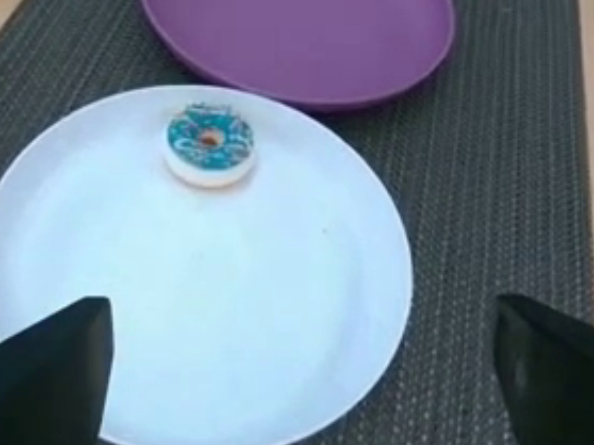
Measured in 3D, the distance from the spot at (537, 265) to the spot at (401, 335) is 106 mm.
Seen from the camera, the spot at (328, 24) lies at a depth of 446 mm.
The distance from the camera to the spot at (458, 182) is 395 mm.
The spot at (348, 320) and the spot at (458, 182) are 120 mm apart.
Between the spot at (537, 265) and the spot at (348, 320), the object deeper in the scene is the spot at (537, 265).
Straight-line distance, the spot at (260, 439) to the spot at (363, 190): 136 mm.
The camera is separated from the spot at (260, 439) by 276 mm.
